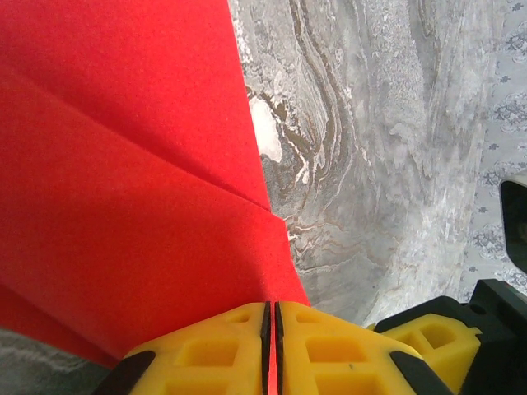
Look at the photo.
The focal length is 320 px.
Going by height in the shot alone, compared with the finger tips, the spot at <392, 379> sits lower.
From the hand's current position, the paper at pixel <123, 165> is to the left.
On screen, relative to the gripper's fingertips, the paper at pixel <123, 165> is higher.
